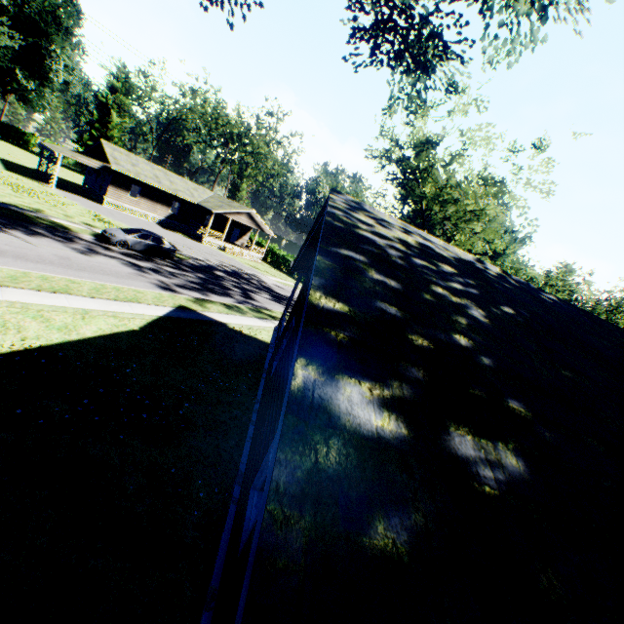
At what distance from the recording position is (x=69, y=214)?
2483 cm

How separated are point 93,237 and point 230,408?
61.0 ft

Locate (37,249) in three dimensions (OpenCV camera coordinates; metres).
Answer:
(-13.57, -3.11, 15.42)

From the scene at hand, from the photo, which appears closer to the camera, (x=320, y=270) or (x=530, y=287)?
(x=320, y=270)

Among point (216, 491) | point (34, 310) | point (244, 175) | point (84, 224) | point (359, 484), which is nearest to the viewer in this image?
point (359, 484)

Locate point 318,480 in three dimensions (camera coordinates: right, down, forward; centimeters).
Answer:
(2, 60, 112)

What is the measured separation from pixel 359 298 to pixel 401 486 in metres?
1.46

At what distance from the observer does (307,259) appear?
33.0 feet

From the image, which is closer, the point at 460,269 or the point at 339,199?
the point at 460,269

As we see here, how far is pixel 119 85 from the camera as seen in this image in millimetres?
54906

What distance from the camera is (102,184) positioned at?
36.5 metres

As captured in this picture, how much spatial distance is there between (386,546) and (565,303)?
7.18 m

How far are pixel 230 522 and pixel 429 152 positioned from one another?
83.7 feet

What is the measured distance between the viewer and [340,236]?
11.8 ft

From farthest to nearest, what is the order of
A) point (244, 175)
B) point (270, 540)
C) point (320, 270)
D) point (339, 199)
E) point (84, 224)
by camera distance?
point (244, 175) → point (84, 224) → point (339, 199) → point (320, 270) → point (270, 540)

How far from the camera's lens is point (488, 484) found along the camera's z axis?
1.45 metres

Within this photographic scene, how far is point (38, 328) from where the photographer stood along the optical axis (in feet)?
31.4

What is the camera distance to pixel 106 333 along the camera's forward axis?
429 inches

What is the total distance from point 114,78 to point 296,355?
7634 cm

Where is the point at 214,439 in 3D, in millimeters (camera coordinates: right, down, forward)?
(-2611, 3390, 8312)

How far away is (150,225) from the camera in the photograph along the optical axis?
36750 mm

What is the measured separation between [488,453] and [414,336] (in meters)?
0.92

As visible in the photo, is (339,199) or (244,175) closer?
(339,199)
